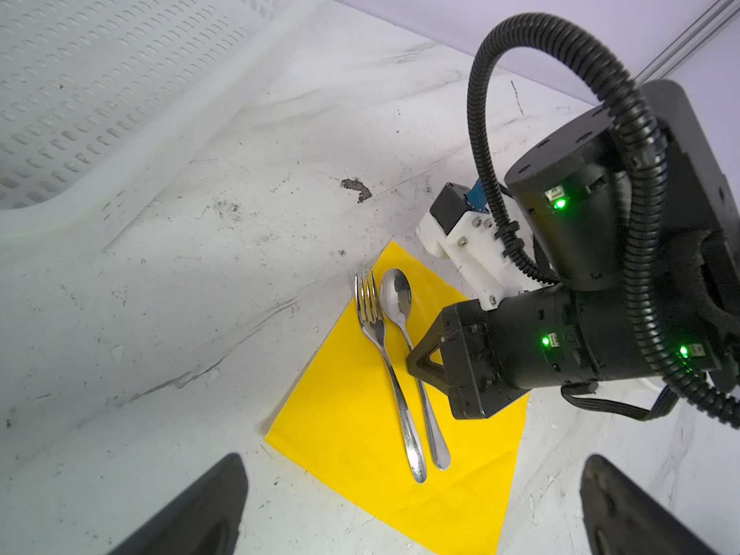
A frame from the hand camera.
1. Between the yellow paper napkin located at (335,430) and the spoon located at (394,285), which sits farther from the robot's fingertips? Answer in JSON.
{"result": "spoon"}
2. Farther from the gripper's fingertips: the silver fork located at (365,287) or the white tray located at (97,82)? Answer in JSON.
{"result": "white tray"}
